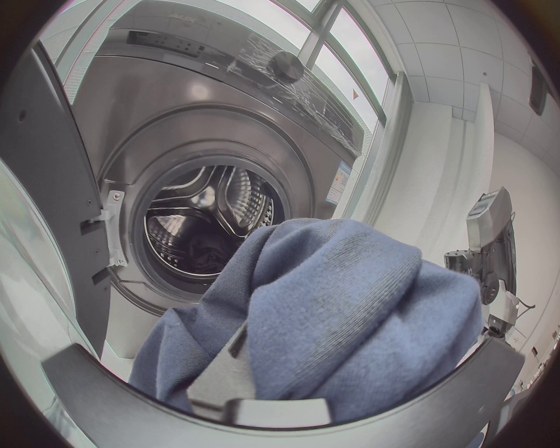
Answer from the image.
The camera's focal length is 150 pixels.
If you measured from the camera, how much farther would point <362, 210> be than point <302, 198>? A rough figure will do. ~1.4 meters
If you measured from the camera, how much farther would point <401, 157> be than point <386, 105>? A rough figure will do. ~0.4 meters
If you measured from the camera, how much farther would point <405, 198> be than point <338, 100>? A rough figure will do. ~1.6 meters
